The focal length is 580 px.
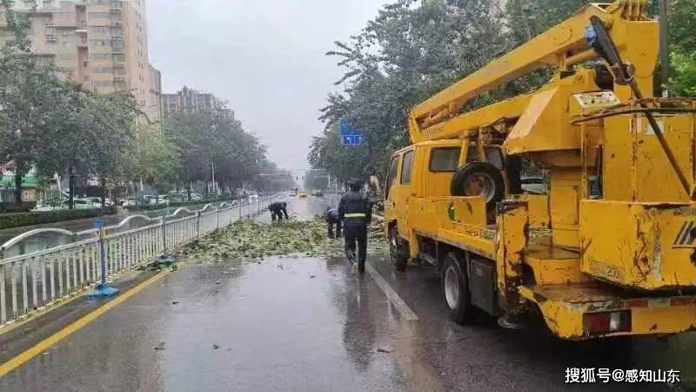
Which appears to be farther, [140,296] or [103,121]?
[103,121]

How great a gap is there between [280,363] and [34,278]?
4046 millimetres

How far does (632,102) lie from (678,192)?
2.91 feet

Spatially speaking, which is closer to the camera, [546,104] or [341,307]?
[546,104]

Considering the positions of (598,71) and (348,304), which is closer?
(598,71)

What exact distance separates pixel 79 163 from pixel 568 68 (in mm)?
30253

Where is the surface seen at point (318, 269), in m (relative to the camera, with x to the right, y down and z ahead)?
(-0.56, 1.42, 11.23)

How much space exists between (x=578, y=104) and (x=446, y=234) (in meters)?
2.20

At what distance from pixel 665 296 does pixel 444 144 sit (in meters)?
4.80

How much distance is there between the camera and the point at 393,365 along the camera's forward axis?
5.11 metres

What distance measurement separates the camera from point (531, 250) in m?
5.17

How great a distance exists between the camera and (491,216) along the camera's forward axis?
816 cm

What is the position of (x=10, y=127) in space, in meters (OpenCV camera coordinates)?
(-15.58, -3.15, 26.75)

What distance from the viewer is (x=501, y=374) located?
4840mm

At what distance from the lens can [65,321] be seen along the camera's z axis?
7.00 metres

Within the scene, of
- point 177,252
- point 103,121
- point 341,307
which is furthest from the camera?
point 103,121

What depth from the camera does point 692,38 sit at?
1049 centimetres

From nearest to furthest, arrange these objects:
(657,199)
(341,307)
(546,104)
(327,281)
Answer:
1. (657,199)
2. (546,104)
3. (341,307)
4. (327,281)

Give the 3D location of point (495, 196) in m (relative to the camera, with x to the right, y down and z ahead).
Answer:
(2.08, 0.01, 8.18)

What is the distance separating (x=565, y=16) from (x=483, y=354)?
1064cm

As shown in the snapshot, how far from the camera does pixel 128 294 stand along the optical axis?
8812 millimetres

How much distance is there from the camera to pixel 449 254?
6.77 meters

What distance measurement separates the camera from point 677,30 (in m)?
11.1
